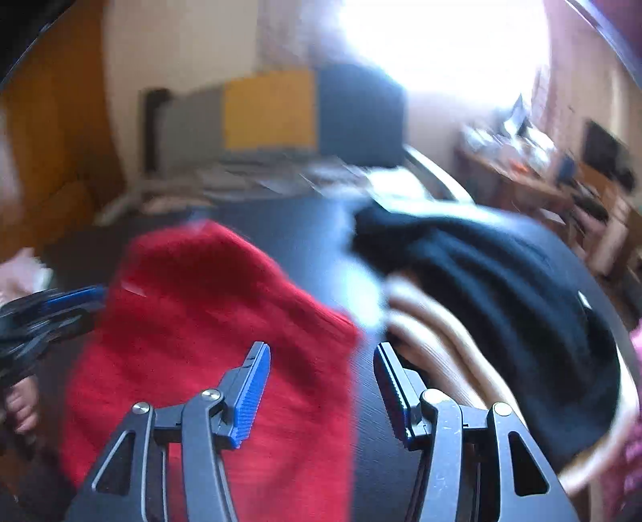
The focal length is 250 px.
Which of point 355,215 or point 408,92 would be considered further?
point 408,92

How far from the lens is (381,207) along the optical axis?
14.86 inches

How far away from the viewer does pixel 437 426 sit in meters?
0.060

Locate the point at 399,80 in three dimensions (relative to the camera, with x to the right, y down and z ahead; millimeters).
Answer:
(337, -852, 760)

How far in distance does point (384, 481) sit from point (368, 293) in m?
0.211

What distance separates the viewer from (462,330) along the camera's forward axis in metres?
0.196

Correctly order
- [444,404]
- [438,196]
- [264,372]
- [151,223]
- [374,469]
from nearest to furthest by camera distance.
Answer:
1. [444,404]
2. [264,372]
3. [374,469]
4. [151,223]
5. [438,196]

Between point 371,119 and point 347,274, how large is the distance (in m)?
0.850

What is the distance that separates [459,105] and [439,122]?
17.7 cm

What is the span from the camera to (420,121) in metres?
1.027

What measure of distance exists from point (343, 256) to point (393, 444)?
25.5cm

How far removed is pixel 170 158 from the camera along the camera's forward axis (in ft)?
2.965

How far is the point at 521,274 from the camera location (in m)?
0.210

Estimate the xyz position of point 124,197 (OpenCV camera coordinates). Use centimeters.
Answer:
(-80.0, -33.9, 73.8)

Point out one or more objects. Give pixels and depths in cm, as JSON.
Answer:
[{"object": "cream garment", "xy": [433, 341], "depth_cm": 20.1}]

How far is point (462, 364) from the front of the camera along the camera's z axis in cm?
18.2

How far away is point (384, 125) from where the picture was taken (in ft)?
2.812

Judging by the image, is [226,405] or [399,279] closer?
[226,405]
